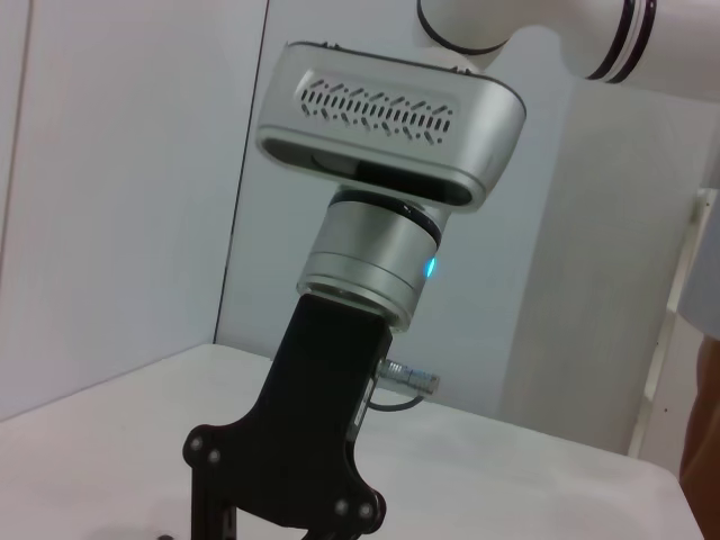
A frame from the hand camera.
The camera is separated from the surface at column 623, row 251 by 1.66 meters.
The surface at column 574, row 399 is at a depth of 1.73 meters.
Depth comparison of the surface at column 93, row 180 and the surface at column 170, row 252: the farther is the surface at column 170, row 252.
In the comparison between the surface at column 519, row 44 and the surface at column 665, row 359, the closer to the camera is the surface at column 519, row 44.
